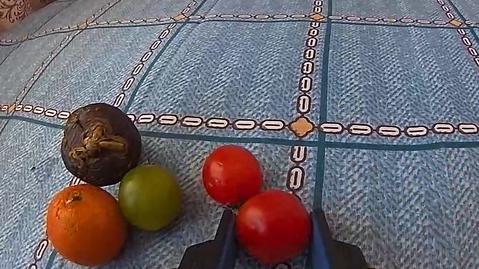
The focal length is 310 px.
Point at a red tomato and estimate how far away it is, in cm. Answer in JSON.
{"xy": [271, 222], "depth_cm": 10.8}
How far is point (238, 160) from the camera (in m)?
0.13
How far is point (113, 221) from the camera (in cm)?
11.8
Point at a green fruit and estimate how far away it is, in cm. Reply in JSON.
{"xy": [148, 197], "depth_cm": 12.2}
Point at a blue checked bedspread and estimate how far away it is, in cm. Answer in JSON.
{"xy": [459, 141], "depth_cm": 14.5}
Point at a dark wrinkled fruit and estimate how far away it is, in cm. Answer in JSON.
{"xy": [100, 147], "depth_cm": 12.0}
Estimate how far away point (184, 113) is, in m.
0.18
